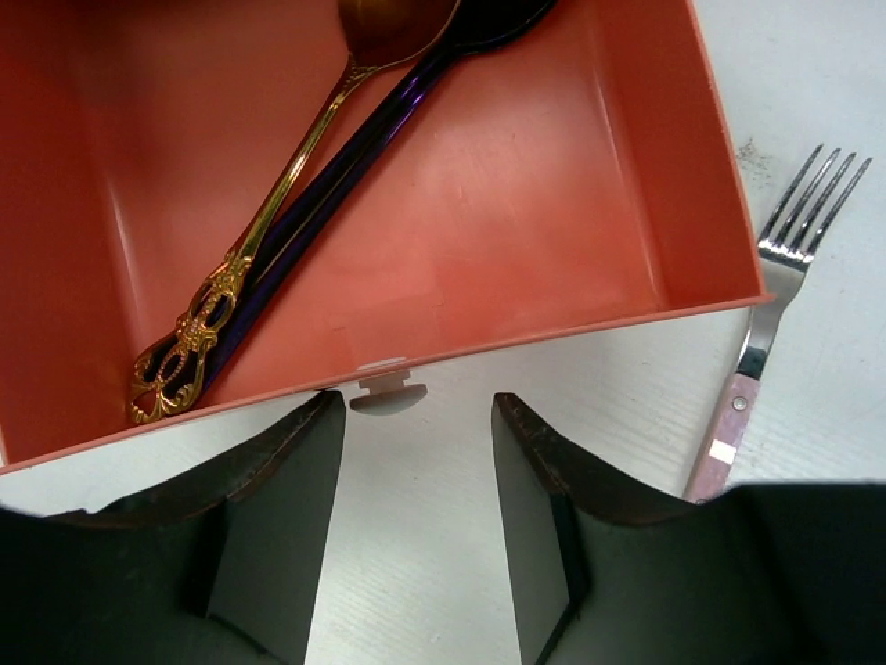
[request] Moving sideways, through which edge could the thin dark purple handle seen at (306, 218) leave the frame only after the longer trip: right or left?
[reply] Right
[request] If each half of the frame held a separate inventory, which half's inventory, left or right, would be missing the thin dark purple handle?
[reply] Right
